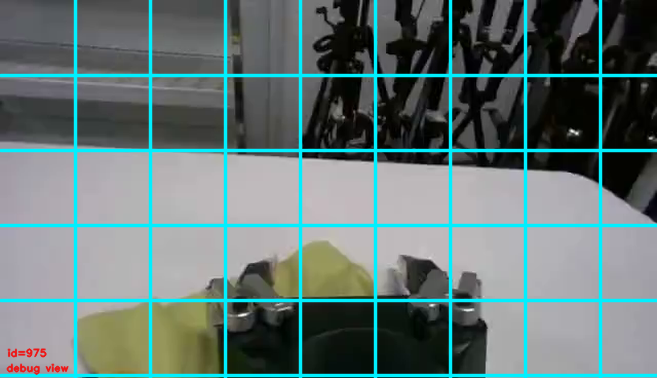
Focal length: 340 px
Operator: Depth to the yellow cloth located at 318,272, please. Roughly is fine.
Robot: 22cm
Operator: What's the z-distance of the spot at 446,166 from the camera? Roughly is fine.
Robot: 38cm
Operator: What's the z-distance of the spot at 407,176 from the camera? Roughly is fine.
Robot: 36cm
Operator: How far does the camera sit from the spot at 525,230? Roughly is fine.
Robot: 29cm
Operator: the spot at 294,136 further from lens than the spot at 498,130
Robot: yes
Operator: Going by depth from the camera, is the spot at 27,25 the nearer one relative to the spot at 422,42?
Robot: no
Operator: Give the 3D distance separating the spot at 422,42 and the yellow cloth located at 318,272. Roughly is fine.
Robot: 80cm
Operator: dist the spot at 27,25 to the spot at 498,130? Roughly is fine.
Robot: 150cm
